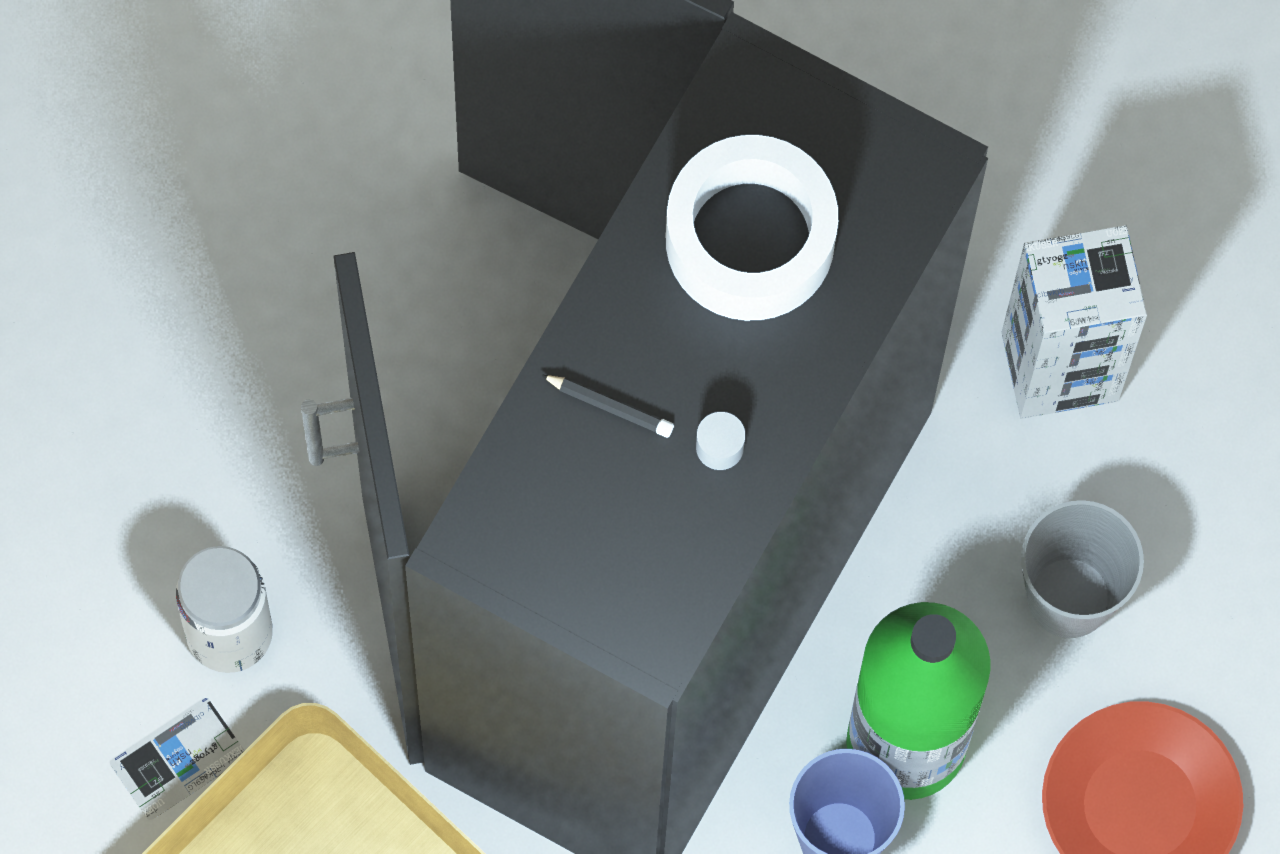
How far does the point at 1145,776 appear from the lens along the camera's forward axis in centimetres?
414.8

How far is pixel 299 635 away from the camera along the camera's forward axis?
4173 mm

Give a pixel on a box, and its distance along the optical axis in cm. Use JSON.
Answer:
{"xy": [1073, 321], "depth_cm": 402.3}

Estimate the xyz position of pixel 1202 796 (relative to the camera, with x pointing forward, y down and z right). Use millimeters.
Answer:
(4142, 268, 408)

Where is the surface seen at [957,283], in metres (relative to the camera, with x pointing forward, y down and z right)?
(3.906, -0.098, 0.217)

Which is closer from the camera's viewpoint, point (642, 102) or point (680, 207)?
point (680, 207)

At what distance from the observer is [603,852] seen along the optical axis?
13.357 ft

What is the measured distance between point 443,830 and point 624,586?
0.553 meters

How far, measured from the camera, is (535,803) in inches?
159.10

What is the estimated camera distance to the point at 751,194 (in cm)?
366.1

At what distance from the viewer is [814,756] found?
163.50 inches

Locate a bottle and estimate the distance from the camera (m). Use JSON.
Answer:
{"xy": [920, 694], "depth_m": 3.900}

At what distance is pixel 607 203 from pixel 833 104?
1.682 ft

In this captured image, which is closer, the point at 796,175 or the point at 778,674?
the point at 796,175

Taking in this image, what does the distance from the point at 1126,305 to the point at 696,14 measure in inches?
18.73

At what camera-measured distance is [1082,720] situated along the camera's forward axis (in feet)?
13.585

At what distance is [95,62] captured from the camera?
429.6 centimetres

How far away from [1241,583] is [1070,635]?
0.136m

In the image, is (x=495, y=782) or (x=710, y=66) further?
(x=495, y=782)
